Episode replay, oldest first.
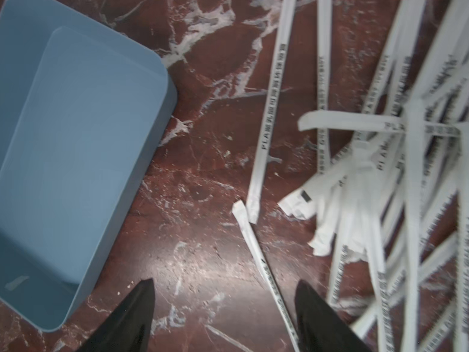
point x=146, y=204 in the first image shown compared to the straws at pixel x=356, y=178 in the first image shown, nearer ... straws at pixel x=356, y=178 in the first image shown
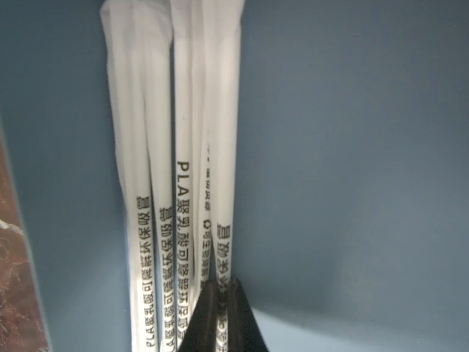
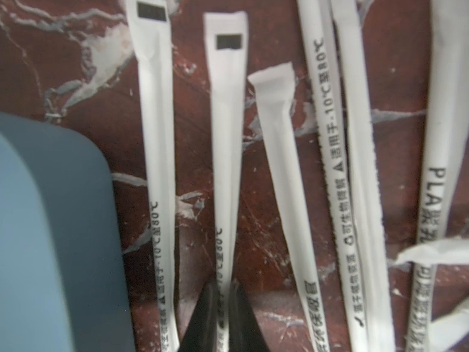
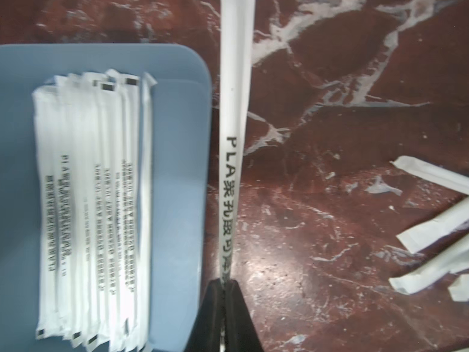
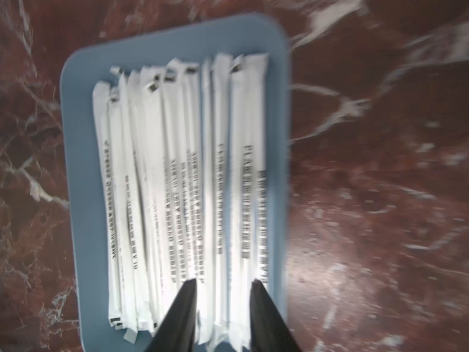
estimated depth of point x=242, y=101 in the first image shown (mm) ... 203
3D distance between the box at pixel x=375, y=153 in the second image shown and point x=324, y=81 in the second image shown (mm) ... 29
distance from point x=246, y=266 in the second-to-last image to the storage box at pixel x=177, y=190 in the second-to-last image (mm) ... 89
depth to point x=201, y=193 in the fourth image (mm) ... 181
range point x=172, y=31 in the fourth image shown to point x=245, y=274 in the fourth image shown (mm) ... 212
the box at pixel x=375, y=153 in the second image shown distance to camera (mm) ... 73
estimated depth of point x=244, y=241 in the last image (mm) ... 183
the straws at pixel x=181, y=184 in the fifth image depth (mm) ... 189
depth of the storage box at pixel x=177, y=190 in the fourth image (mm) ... 183
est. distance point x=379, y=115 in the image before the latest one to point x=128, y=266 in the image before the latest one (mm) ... 251
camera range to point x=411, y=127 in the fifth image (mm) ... 155
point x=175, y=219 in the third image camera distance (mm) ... 92
